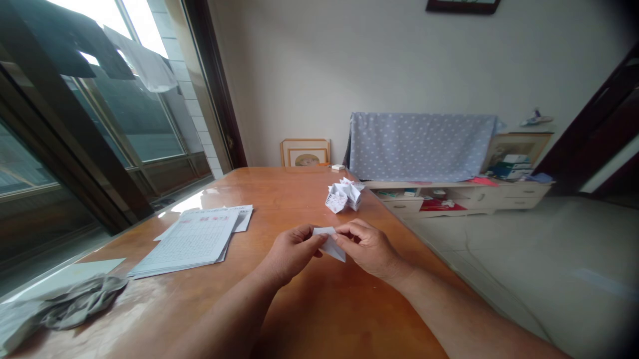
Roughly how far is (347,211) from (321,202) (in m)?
0.11

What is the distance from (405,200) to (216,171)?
1.87 meters

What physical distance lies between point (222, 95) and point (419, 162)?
5.915 ft

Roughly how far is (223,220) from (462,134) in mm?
2020

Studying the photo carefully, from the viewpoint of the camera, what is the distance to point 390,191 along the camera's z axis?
5.616 feet

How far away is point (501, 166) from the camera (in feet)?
6.07

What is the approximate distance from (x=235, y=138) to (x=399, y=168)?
1543 mm

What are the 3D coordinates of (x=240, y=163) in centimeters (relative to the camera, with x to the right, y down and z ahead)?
(-73.6, -25.3, 144.8)

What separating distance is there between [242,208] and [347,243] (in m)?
0.43

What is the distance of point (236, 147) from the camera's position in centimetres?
135.2

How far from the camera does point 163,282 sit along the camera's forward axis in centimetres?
30.4

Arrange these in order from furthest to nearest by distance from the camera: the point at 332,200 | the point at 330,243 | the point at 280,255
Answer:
the point at 332,200 → the point at 330,243 → the point at 280,255

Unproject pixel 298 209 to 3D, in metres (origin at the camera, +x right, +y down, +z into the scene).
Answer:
(-0.082, 0.122, 0.570)

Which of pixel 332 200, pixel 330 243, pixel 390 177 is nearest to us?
pixel 330 243

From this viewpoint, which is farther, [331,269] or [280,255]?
[331,269]

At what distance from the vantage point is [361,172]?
5.061 ft

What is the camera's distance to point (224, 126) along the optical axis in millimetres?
1199

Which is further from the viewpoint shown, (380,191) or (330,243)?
(380,191)

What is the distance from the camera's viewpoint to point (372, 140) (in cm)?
139.6

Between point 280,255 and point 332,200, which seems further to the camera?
point 332,200

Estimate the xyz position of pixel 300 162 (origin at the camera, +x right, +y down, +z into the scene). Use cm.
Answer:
(-21.4, -29.1, 162.7)

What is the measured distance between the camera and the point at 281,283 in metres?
0.22

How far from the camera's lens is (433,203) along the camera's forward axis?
193.2 centimetres
